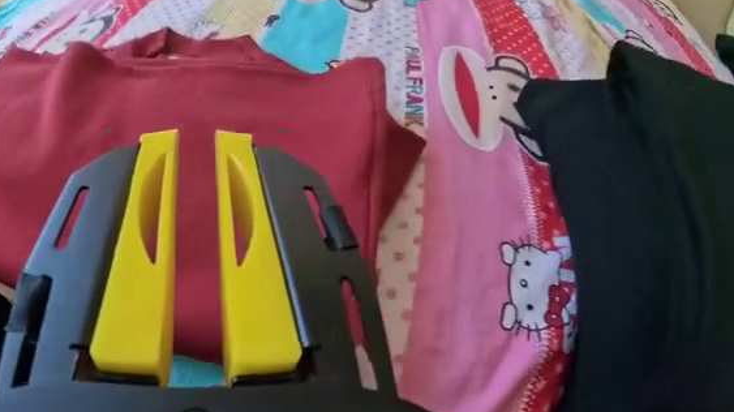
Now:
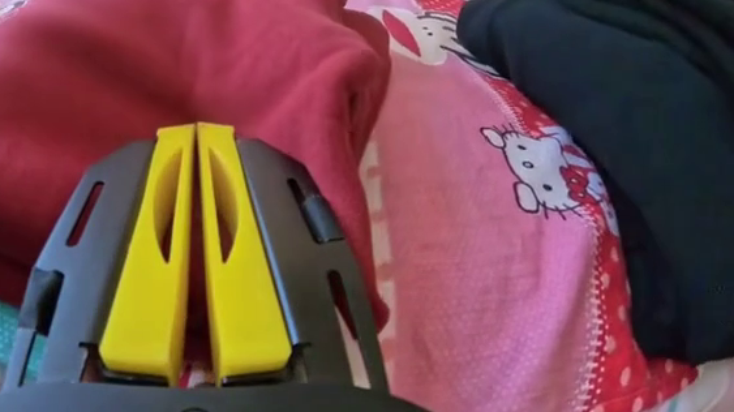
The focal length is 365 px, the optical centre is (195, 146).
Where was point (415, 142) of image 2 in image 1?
[443, 255]
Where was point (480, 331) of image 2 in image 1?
[436, 407]
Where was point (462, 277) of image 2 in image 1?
[437, 371]
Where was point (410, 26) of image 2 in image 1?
[477, 80]
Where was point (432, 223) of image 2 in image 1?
[431, 331]
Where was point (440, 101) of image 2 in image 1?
[477, 205]
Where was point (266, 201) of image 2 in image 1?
moved
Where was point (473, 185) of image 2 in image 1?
[472, 301]
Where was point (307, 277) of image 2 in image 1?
moved
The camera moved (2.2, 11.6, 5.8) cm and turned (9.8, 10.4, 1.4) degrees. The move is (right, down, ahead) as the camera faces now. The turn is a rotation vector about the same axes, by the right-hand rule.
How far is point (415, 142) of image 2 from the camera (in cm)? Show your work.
Same point in image 1: (443, 255)
Lens distortion: too large to triangulate
Estimated depth ≈ 17.8 cm
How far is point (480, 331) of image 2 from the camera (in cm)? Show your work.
Same point in image 1: (436, 407)
Lens distortion: too large to triangulate
Estimated depth ≈ 9.6 cm
